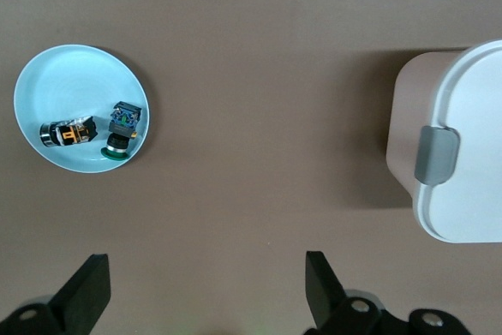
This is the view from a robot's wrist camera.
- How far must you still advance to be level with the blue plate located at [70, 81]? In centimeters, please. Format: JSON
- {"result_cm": 30.9}
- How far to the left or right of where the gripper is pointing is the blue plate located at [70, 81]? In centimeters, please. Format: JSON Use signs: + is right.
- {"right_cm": -21.5}
